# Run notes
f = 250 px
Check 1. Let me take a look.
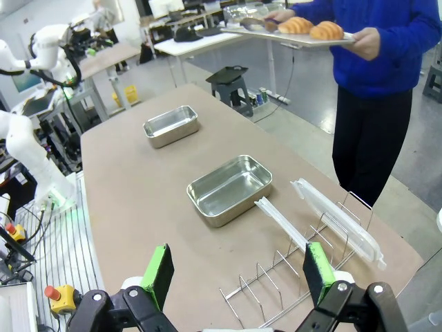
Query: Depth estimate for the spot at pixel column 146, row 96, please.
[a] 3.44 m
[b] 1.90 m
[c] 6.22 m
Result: [a] 3.44 m
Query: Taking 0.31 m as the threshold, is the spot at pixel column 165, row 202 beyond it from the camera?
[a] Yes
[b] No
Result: [a] Yes
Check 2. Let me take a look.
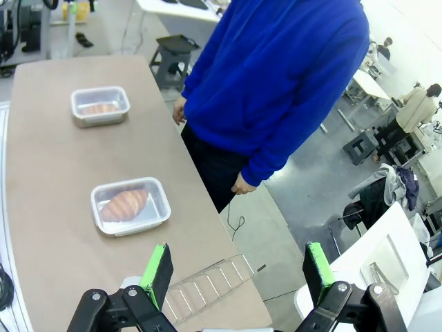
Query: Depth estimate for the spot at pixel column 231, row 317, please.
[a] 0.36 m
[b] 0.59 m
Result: [b] 0.59 m
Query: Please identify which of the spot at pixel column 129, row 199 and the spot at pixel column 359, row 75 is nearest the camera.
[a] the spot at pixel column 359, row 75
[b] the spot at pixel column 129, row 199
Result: [b] the spot at pixel column 129, row 199
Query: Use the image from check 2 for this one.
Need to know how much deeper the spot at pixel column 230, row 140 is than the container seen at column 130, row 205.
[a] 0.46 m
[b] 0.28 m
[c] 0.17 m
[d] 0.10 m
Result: [d] 0.10 m
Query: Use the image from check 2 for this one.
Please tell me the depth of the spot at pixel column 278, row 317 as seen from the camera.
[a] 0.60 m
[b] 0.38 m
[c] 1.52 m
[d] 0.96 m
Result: [c] 1.52 m
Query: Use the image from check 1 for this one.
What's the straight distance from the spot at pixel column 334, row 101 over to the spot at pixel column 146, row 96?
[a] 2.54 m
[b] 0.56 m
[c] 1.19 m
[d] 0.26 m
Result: [a] 2.54 m
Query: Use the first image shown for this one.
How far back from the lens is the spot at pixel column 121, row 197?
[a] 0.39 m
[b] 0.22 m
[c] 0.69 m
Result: [c] 0.69 m
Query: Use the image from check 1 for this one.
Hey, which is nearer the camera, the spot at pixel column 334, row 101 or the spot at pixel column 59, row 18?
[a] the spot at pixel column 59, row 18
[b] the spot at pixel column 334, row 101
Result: [b] the spot at pixel column 334, row 101
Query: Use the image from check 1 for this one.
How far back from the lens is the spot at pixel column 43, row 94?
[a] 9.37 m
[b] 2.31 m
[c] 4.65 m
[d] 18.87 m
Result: [b] 2.31 m
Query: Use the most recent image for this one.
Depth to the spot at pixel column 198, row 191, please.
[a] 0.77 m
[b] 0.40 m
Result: [a] 0.77 m
